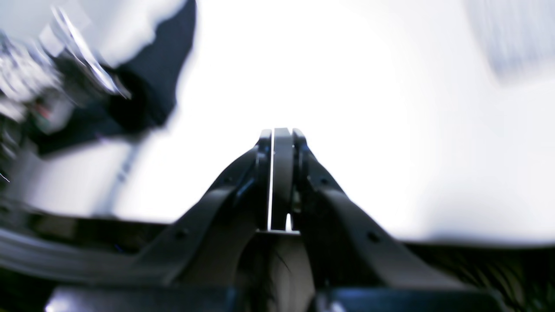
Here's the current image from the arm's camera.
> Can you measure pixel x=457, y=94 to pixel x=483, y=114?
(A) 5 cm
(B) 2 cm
B
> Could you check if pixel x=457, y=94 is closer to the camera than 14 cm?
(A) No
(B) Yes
A
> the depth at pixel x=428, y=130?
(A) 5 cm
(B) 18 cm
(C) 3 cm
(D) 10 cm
B
